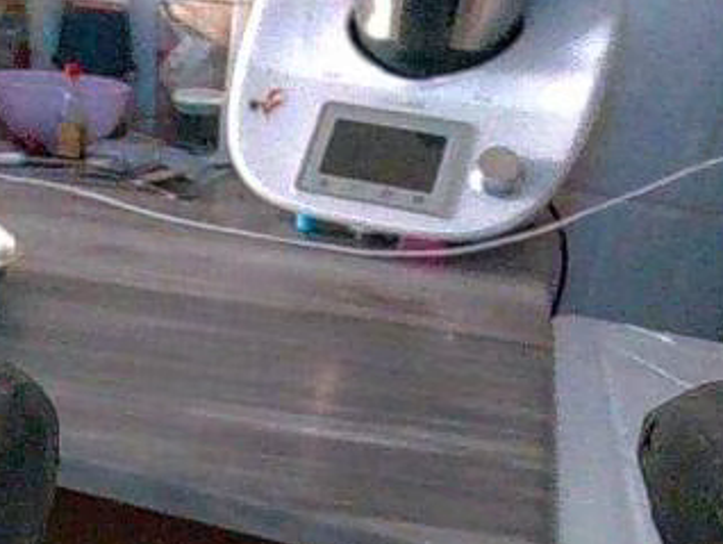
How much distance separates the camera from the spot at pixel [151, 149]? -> About 0.868 m from the camera.
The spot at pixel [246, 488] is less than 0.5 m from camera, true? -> yep
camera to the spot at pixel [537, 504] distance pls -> That's 0.367 m.
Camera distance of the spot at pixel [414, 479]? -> Roughly 0.373 m.
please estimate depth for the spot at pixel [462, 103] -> Approximately 0.724 m.
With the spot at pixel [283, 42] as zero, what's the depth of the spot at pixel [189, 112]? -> The spot at pixel [189, 112] sits 0.131 m further back.
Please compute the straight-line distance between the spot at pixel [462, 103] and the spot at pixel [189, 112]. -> Straight line: 0.298 m.
